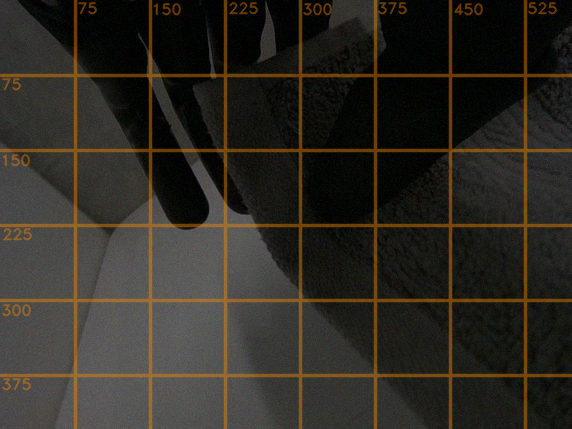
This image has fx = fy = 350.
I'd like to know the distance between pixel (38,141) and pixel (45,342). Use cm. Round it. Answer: Close to 35 cm.
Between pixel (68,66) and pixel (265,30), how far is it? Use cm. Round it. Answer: approx 31 cm
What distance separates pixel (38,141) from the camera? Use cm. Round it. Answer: Roughly 53 cm from the viewpoint.
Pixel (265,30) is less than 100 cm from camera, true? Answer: yes
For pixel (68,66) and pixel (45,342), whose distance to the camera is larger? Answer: pixel (68,66)
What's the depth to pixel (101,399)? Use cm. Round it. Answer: Close to 27 cm.
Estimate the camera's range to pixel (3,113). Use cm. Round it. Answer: Roughly 51 cm.
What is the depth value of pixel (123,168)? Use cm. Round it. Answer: It's roughly 59 cm from the lens.
